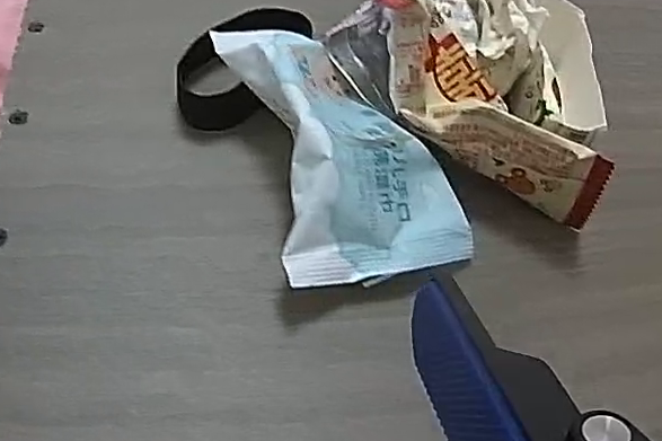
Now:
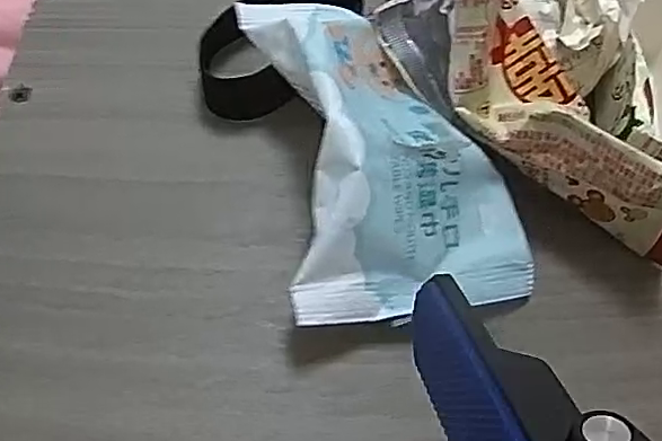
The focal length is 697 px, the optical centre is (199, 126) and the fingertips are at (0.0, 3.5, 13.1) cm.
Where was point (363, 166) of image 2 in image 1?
[332, 157]
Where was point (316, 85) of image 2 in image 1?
[286, 95]
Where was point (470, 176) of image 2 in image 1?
[414, 163]
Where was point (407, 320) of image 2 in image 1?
[376, 285]
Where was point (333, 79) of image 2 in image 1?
[300, 89]
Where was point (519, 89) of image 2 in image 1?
[448, 92]
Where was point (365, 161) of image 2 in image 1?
[333, 153]
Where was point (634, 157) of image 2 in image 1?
[548, 138]
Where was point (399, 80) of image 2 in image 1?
[350, 90]
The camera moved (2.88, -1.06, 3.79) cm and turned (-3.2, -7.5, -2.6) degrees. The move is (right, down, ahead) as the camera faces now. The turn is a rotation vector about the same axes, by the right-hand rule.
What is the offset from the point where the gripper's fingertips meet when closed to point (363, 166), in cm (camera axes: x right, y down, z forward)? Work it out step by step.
Match in image 1: (332, 157)
Lens distortion: small
Corrected for the turn = (332, 157) rotated by (3.2, 7.5, 2.6) degrees = (429, 127)
Shift in x = 429 - 363 = 66 px
Pixels from centre = 429 - 199 = 230 px
Depth = (focal length · move right - pixels from centre · move ahead) / shift = (697 · 2.88 - 230 · 3.79) / 66 = (2007.36 - 871.7) / 66 = 1135.66 / 66 = 17.2 cm
Right of the camera = (x - centre x) · depth / focal length = (363 - 199) · 17.2 / 697 = 4.0 cm
Down from the camera = (y - centre y) · depth / focal length = (166 - 126) · 17.2 / 697 = 1.0 cm
From the fingertips = (right, down, depth) - fingertips = (4.0, 1.0, 17.2) - (0.0, 3.5, 13.1) = (4.0, -2.5, 4.1) cm
Would the fingertips close on that exact spot? no
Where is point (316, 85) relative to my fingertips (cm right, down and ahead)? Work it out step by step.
Match in image 1: (286, 95)
Lens distortion: small
Corrected for the turn = (286, 95) rotated by (3.2, 7.5, 2.6) degrees = (384, 61)
Shift in x = 384 - 316 = 68 px
Pixels from centre = 384 - 199 = 185 px
Depth = (focal length · move right - pixels from centre · move ahead) / shift = (697 · 2.88 - 185 · 3.79) / 68 = (2007.36 - 701.15) / 68 = 1306.21 / 68 = 19.2 cm
Right of the camera = (x - centre x) · depth / focal length = (316 - 199) · 19.2 / 697 = 3.2 cm
Down from the camera = (y - centre y) · depth / focal length = (85 - 126) · 19.2 / 697 = -1.1 cm
From the fingertips = (right, down, depth) - fingertips = (3.2, -1.1, 19.2) - (0.0, 3.5, 13.1) = (3.2, -4.6, 6.1) cm
Would the fingertips close on that exact spot? no
